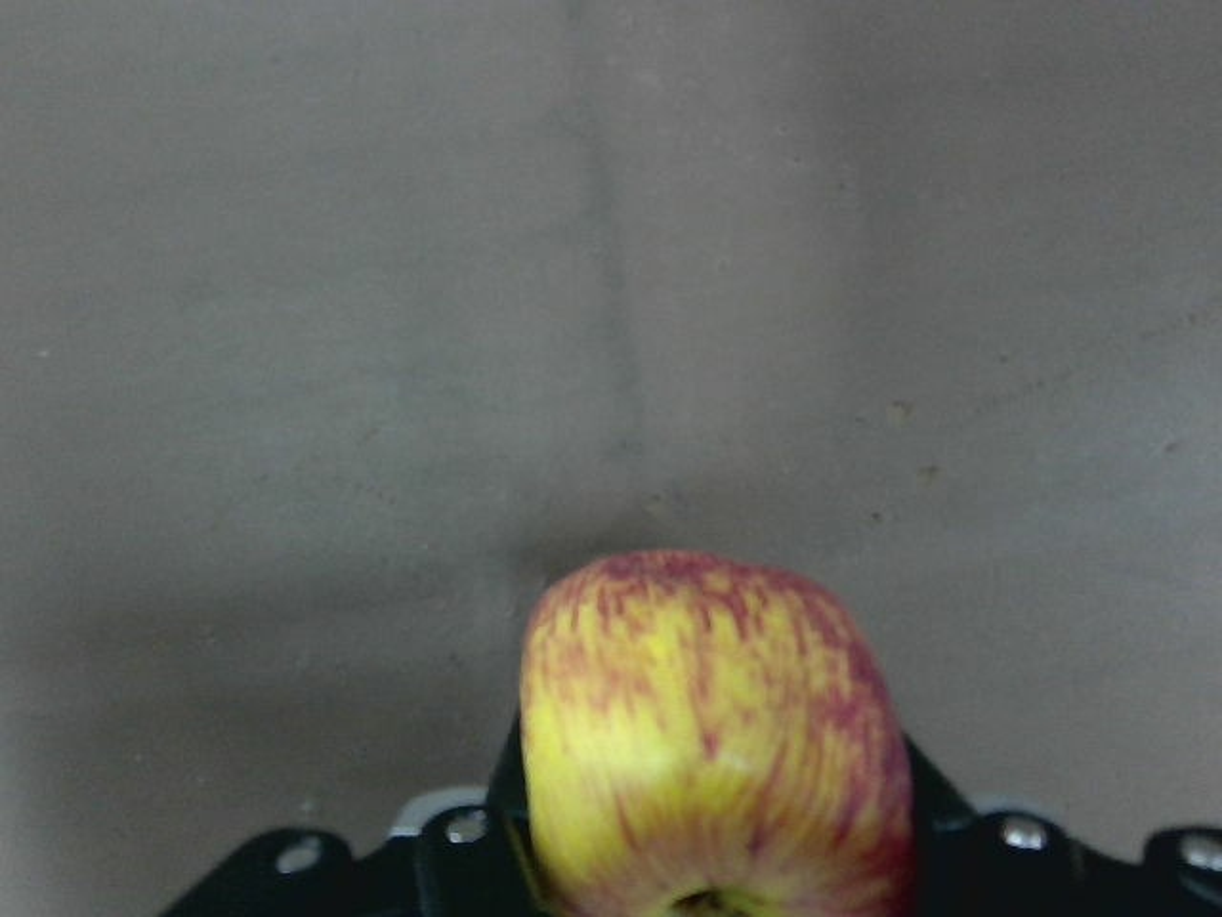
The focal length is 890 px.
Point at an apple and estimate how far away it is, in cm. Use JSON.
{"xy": [715, 755], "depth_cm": 10.7}
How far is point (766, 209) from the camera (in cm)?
16.2
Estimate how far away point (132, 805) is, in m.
0.173
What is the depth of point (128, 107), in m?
0.153
